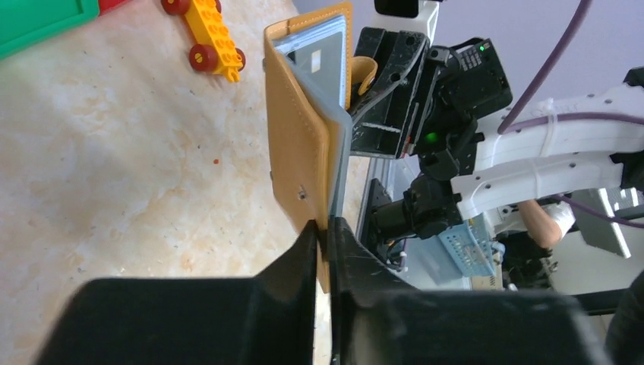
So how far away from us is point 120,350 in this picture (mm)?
It's roughly 29 mm from the lens.
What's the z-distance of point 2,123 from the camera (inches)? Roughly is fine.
Its depth is about 8 in.
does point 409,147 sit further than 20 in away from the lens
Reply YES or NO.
NO
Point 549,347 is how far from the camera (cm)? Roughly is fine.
That's 3 cm.
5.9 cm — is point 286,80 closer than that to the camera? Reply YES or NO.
NO
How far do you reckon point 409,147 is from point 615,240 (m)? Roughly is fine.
Around 1.00 m.
